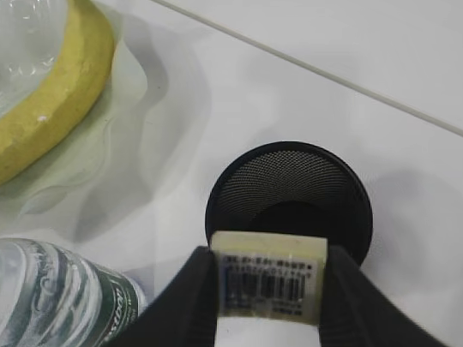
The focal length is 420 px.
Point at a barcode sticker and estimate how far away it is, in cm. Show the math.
Position in the image: (269, 275)
Opposite edges: (261, 317), (270, 233)
Apparent size = sqrt((270 - 261)**2 + (317 - 233)**2) = 84 px
Real size ~ 2.2 cm
Depth = focal length * real size / apparent size = 420 * 2.2 / 84 = 11.0 cm
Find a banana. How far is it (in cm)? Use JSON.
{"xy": [45, 84], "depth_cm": 34.2}
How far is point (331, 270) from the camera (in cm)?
10.0
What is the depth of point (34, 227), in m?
0.338
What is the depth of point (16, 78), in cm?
38.9
